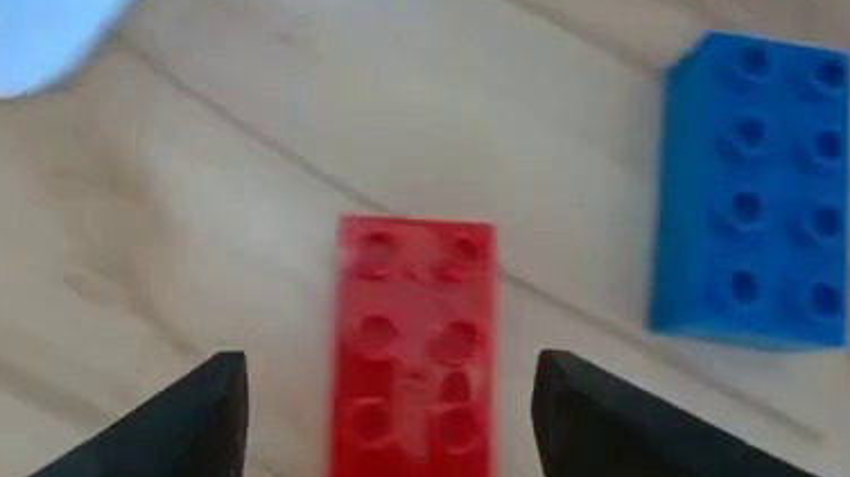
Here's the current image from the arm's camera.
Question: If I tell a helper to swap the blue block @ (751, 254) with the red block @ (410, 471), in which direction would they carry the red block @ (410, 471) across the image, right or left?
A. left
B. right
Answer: B

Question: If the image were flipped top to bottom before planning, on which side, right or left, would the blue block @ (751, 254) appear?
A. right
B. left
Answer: A

